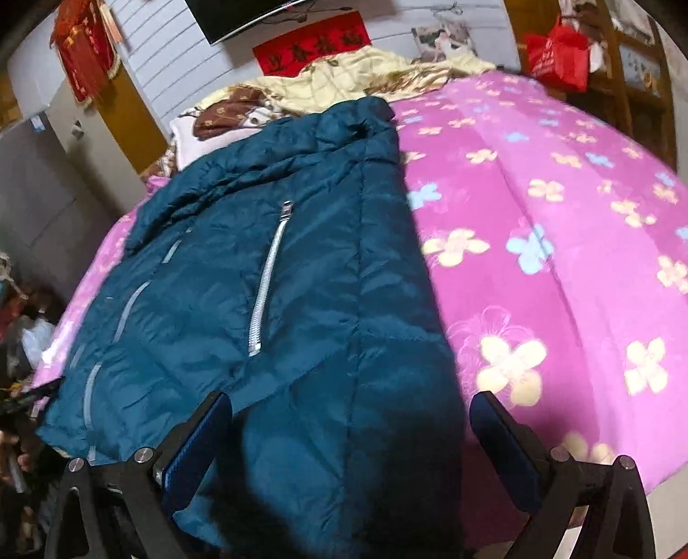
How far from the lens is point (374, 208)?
0.19 m

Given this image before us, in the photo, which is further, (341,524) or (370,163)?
(370,163)

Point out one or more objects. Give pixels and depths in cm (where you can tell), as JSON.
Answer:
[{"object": "red bag", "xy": [559, 52]}, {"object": "jacket", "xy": [297, 286], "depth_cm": 16.9}, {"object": "yellow quilt", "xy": [344, 75], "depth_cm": 87.7}]

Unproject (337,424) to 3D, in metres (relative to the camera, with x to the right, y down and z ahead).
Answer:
(-0.003, 0.054, 0.096)

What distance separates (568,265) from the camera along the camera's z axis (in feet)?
0.45

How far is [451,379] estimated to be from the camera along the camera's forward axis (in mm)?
109

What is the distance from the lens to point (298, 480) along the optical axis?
8.4 cm

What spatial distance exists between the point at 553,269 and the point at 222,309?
216mm

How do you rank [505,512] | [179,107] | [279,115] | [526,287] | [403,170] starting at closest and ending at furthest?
[505,512] → [526,287] → [403,170] → [279,115] → [179,107]

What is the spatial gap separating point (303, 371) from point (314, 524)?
2.69 inches

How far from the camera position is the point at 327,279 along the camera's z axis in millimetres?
161

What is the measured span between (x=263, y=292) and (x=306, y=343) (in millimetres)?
64

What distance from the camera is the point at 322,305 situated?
5.82 inches

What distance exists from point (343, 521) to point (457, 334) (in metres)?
0.10

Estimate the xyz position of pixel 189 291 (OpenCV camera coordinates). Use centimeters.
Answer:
(-12.5, 0.7, 20.6)

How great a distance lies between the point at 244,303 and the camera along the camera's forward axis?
0.18 metres

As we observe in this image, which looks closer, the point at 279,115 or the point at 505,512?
the point at 505,512

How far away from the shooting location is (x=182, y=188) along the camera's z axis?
37.4 cm
